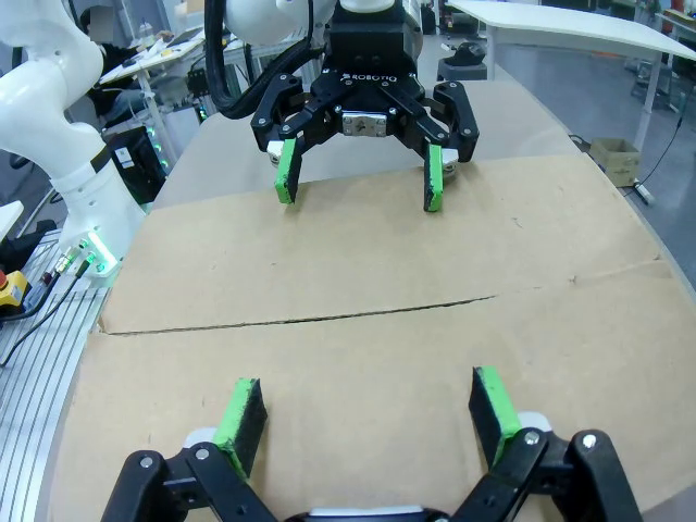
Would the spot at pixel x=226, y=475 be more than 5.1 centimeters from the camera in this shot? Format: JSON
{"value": true}
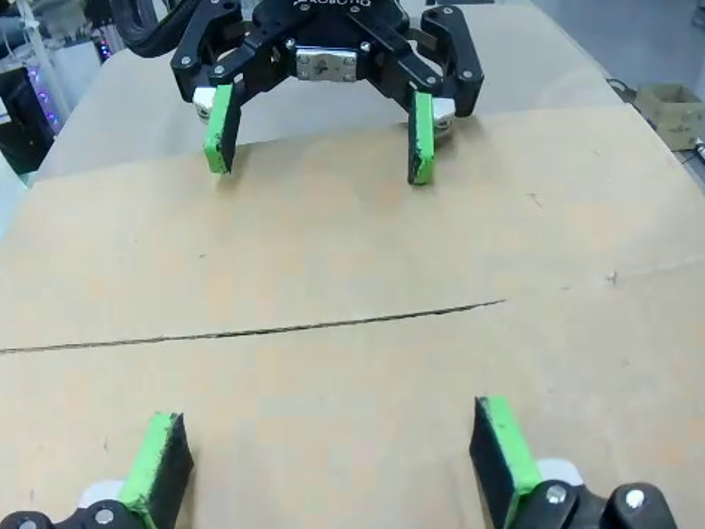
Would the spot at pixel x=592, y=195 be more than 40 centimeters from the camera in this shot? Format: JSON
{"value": false}
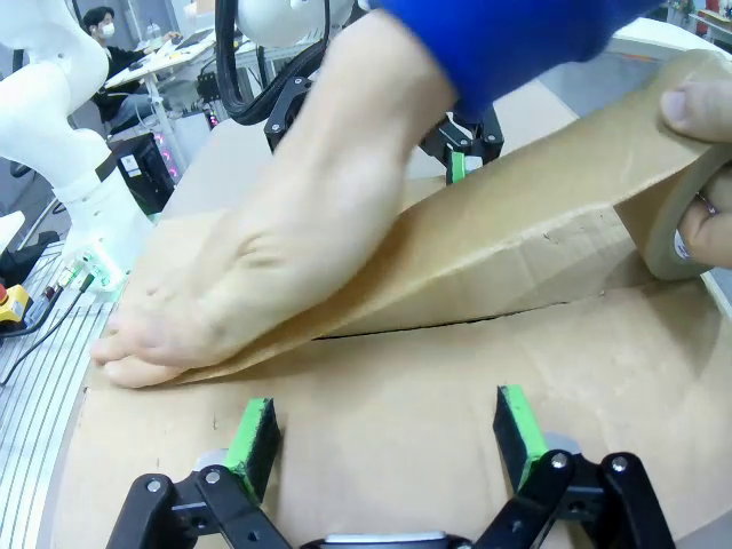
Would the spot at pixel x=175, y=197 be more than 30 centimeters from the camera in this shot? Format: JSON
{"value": true}
